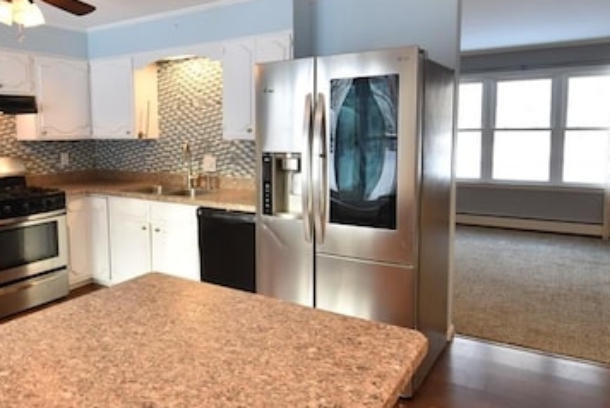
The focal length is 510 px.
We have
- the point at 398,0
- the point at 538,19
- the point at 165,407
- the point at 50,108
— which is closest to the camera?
the point at 165,407

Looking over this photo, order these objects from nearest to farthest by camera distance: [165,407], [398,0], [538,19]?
[165,407] < [398,0] < [538,19]

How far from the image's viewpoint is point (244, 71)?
357cm

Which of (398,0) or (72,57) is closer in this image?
(398,0)

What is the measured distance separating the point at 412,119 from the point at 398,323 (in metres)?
1.08

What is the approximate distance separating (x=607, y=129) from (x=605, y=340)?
3756mm

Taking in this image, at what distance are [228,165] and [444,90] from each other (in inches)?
73.1

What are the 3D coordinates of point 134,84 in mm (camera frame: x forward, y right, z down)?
(4156, -1477, -1031)

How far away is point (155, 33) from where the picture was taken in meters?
4.01

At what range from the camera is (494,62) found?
710 cm

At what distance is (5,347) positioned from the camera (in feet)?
3.75

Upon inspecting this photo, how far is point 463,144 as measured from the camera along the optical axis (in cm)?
753

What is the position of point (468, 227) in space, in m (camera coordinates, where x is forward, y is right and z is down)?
(7.44, 2.17, 0.29)

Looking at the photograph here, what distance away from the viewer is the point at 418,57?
2615mm

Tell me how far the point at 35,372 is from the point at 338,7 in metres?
3.14

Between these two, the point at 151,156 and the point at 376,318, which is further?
the point at 151,156

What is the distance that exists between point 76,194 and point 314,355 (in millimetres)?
3451

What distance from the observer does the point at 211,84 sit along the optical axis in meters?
4.23

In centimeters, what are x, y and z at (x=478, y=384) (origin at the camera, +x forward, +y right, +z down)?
(313, 95, 101)

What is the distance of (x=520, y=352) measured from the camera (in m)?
3.58

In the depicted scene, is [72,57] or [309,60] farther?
[72,57]

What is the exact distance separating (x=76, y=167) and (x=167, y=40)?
1731 mm

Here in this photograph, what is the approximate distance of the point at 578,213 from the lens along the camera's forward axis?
22.7 ft
